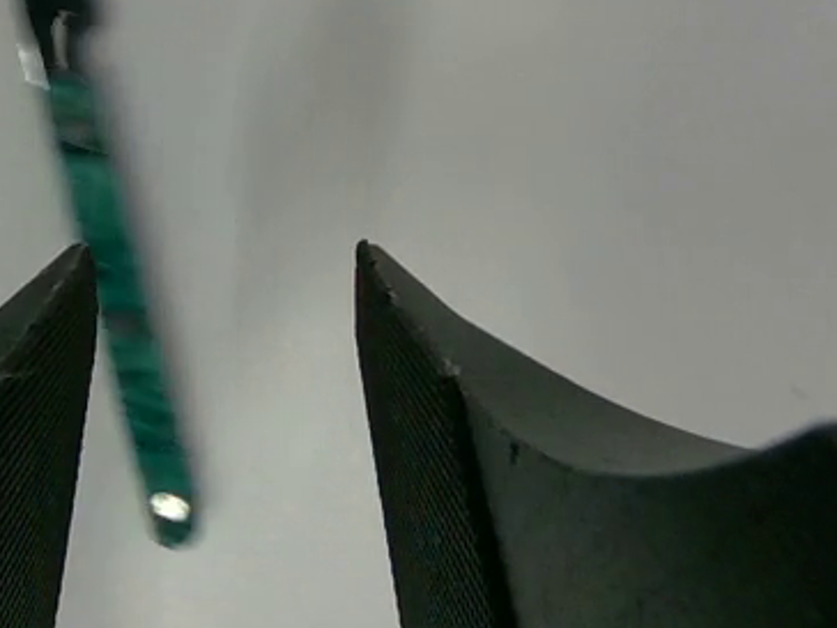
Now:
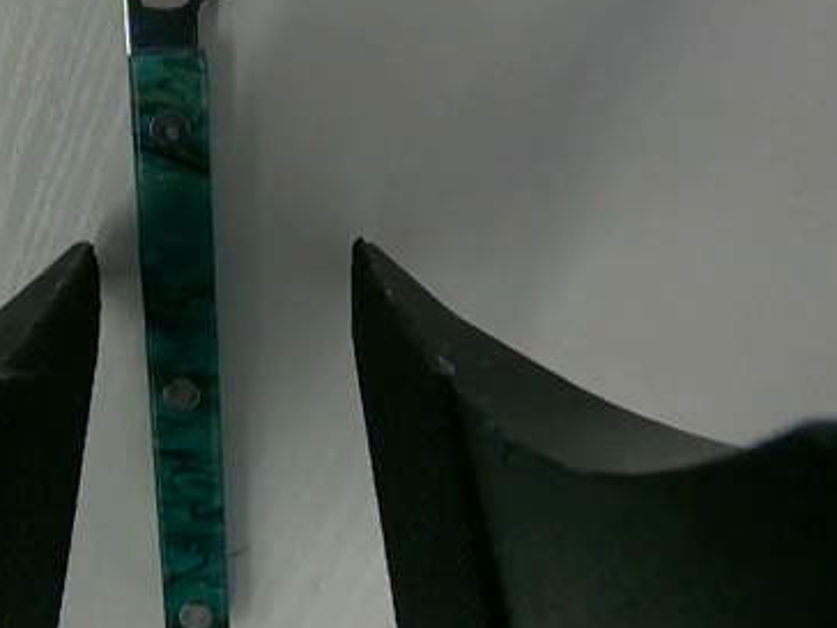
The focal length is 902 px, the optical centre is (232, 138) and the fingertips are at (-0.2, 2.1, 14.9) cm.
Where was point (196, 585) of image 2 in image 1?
[162, 477]
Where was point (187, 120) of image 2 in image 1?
[88, 124]
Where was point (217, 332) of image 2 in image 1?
[142, 273]
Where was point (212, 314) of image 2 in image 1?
[133, 254]
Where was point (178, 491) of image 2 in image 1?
[136, 404]
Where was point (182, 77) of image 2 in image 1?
[74, 91]
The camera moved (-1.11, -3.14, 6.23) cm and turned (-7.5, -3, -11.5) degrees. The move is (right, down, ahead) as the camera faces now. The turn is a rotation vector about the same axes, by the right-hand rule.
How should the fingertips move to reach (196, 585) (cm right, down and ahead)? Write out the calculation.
Same point in image 1: (162, 477)
Lens distortion: small
Corrected for the turn = (162, 477) rotated by (7.5, 3, 11.5) degrees = (159, 332)
Parallax in y = 332 - 585 = -253 px
Pixels from centre = 332 - 138 = 194 px
Depth = (focal length * move down - pixels from centre * move ahead) / parallax = (902 * (-3.14) - 194 * 6.23) / (-253) = (-2832.28 - 1208.62) / (-253) = -4040.9 / (-253) = 16.0 cm
Right of the camera = (x - centre x) * depth / focal length = (196 - 232) * 16.0 / 902 = -0.6 cm
Down from the camera = (y - centre y) * depth / focal length = (585 - 138) * 16.0 / 902 = 7.9 cm
Offset = (right, down, depth) - fingertips = (-0.6, 7.9, 16.0) - (-0.2, 2.1, 14.9) = (-0.4, 5.8, 1.1) cm
Between the fingers? no
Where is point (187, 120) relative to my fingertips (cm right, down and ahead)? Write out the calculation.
Same point in image 1: (88, 124)
Lens distortion: small
Corrected for the turn = (88, 124) rotated by (7.5, 3, 11.5) degrees = (152, -18)
Parallax in y = -18 - 120 = -138 px
Pixels from centre = -18 - 138 = -156 px
Depth = (focal length * move down - pixels from centre * move ahead) / parallax = (902 * (-3.14) - (-156) * 6.23) / (-138) = (-2832.28 - (-971.88)) / (-138) = -1860.4 / (-138) = 13.5 cm
Right of the camera = (x - centre x) * depth / focal length = (187 - 232) * 13.5 / 902 = -0.7 cm
Down from the camera = (y - centre y) * depth / focal length = (120 - 138) * 13.5 / 902 = -0.3 cm
Offset = (right, down, depth) - fingertips = (-0.7, -0.3, 13.5) - (-0.2, 2.1, 14.9) = (-0.5, -2.4, -1.4) cm
Between the fingers? no
